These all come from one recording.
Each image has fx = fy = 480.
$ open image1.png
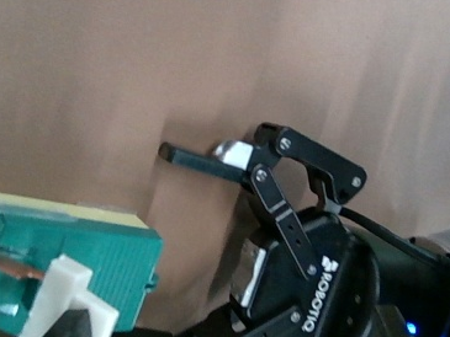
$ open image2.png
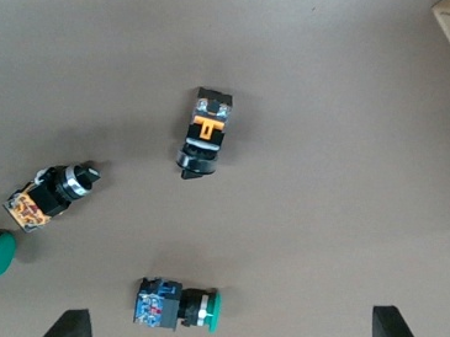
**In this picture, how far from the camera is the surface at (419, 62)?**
39.6 cm.

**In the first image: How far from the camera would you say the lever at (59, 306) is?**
Depth: 15.2 cm.

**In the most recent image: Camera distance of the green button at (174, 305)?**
About 45.6 cm from the camera.

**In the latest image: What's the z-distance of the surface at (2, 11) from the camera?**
38.8 cm from the camera.

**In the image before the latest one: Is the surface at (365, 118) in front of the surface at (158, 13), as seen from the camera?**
no

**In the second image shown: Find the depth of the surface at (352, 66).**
The depth is 39.8 cm.

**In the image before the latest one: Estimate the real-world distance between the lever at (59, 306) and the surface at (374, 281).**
Estimated: 15.7 cm.

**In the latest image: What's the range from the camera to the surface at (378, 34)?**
It's roughly 38.8 cm from the lens.

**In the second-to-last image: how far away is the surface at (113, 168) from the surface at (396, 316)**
~13.9 cm

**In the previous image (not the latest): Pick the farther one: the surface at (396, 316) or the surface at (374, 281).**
the surface at (374, 281)

